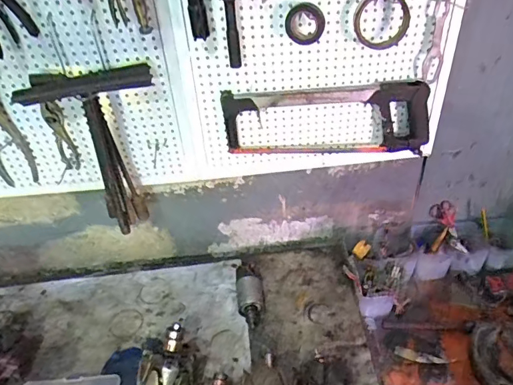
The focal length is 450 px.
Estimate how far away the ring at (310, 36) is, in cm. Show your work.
Edge pixels: (304, 2), (304, 45)
Real size: about 7.1 cm
Size in pixels = 45 - 2 = 43 px
Depth = focal length * real size / size in pixels = 450 * 7.1 / 43 = 74.3 cm
